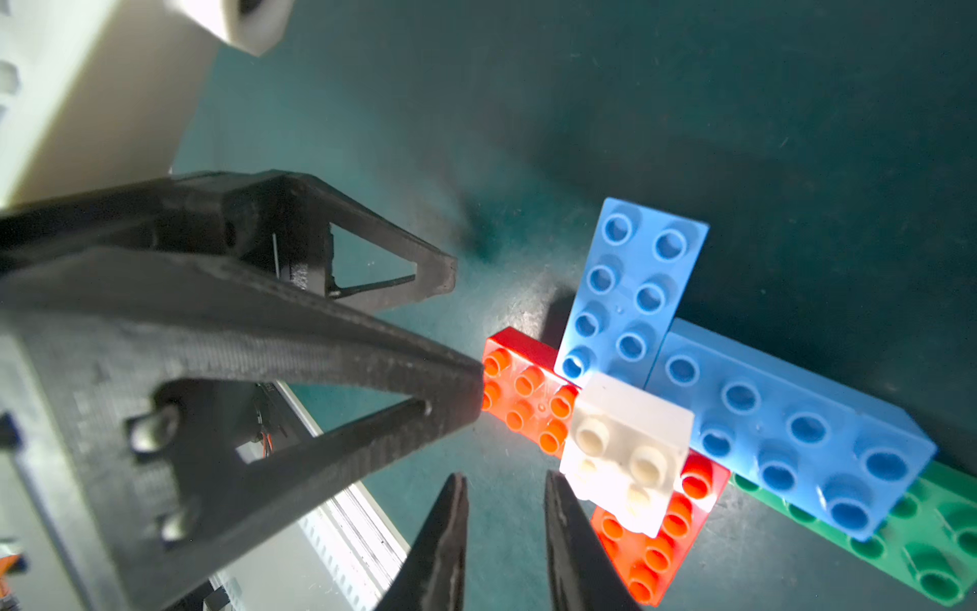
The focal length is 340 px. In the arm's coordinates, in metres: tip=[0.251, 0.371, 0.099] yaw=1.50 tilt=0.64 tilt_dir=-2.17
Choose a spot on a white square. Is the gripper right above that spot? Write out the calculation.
White square: pixel (624, 450)
Going straight down, the gripper lands at: (556, 426)
Offset right in the picture ~ 0.029 m
Offset up in the picture ~ 0.011 m (as if seen from straight overhead; perspective puts the point's pixel below the landing spot)
Picture right, in the arm's axes = (cos(yaw), sin(yaw)) = (cos(1.50), sin(1.50)) = (0.071, 0.997)
Picture up, in the arm's axes = (-sin(yaw), cos(yaw)) = (-0.997, 0.071)
Move = offset right * picture right + offset up * picture up = 0.029 * (0.071, 0.997) + 0.011 * (-0.997, 0.071) = (-0.009, 0.030) m
Target = tip + move = (0.251, 0.371) + (-0.009, 0.030) = (0.242, 0.401) m
Length of the move = sqrt((-0.009)**2 + 0.030**2) = 0.031 m
Lined up (within 0.02 m)? 0.031 >= 0.02, so no
